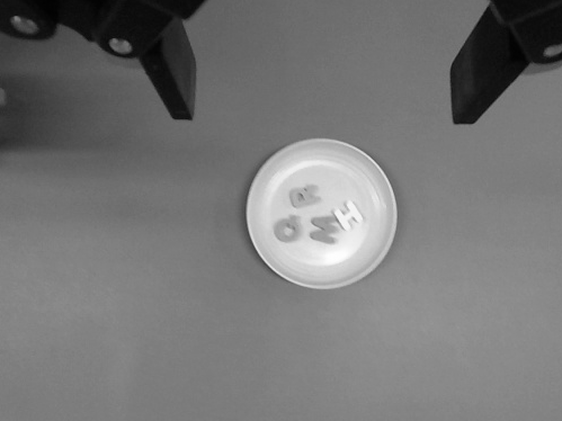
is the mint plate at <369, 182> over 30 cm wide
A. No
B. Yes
A
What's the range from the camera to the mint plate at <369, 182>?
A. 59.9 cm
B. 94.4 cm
A
